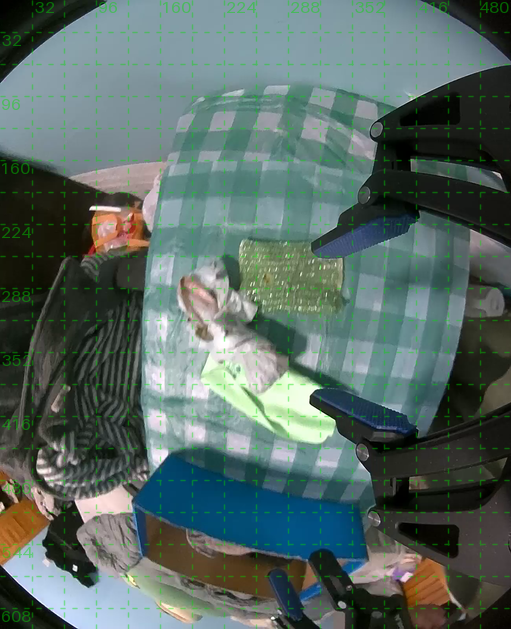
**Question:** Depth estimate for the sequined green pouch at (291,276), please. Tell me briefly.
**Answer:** 23 cm.

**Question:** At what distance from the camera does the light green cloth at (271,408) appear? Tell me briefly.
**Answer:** Around 27 cm.

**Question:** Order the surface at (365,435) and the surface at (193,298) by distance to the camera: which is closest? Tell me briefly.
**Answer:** The surface at (365,435) is in front.

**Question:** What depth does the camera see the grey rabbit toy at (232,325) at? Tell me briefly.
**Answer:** 23 cm from the camera.

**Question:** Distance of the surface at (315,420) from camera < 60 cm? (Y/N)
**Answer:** Y

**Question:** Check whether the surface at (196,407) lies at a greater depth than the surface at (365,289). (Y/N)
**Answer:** Y

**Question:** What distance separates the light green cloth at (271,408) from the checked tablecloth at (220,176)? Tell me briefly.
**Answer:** About 28 cm apart.

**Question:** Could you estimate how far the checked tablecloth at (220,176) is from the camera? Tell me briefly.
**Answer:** About 24 cm from the camera.

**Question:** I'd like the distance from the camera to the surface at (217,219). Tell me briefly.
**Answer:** Roughly 25 cm.

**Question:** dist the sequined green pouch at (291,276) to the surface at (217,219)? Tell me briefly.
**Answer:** I get 10 cm.

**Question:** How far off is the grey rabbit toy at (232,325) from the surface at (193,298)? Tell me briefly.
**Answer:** Looks like 5 cm.

